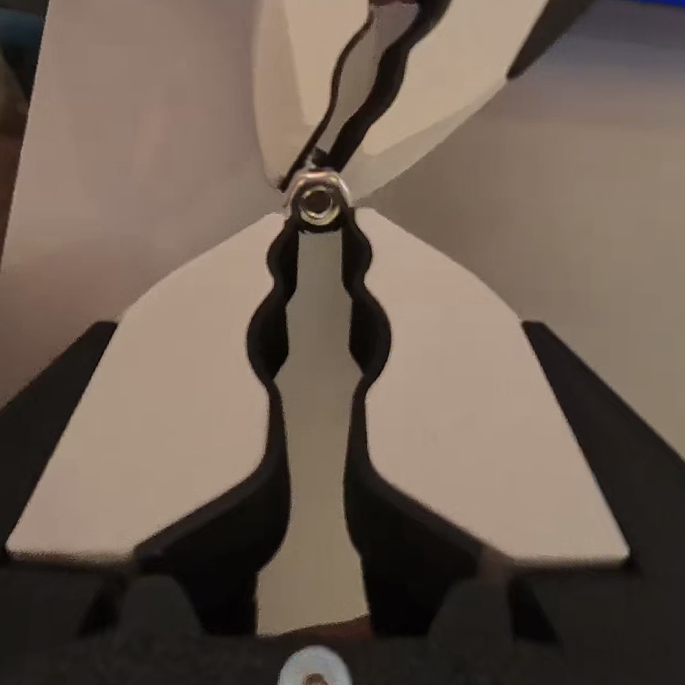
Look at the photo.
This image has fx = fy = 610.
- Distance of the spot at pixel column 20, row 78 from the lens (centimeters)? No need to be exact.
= 40
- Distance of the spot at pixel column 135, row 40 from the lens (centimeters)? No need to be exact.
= 27
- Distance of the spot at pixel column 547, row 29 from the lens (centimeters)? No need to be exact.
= 14
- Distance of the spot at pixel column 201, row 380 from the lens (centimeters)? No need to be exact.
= 8
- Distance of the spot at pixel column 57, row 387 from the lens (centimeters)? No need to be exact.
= 8
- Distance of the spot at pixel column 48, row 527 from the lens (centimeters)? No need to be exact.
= 7
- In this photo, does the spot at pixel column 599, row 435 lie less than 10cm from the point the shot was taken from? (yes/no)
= yes
